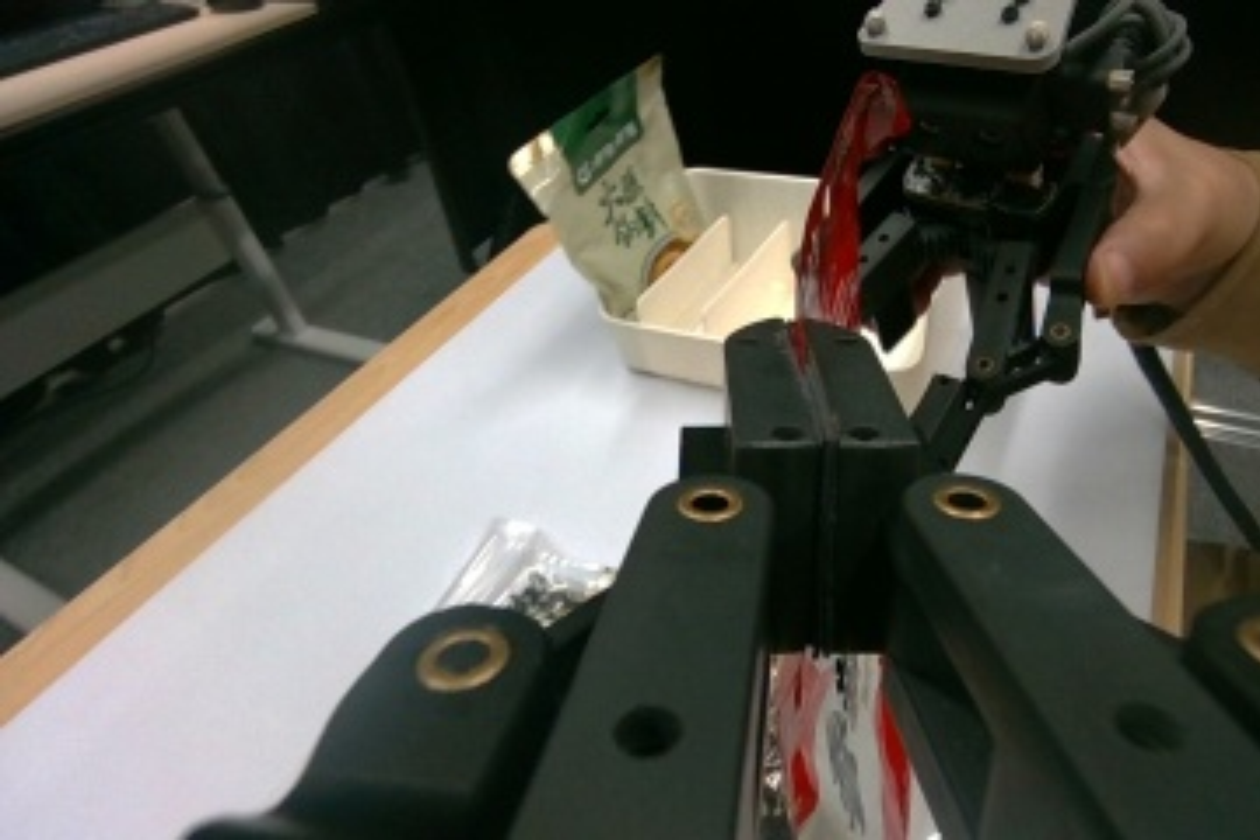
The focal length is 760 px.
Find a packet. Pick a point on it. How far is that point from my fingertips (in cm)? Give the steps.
Where the fingertips would meet: at (775, 387), depth ~ 10.8 cm
Packet: at (600, 166), depth ~ 48.2 cm
Forward = object depth - fingertip depth = 48.2 - 10.8 = 37.4 cm
Right of the fingertips ~ -9.5 cm
Down from the fingertips ~ -15.7 cm
Distance = sqrt(forward**2 + right**2 + down**2) = sqrt(37.4**2 + (-9.5)**2 + (-15.7)**2) = 41.7 cm
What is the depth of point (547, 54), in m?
1.30
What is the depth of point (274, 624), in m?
0.41
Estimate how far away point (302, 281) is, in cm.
217.7
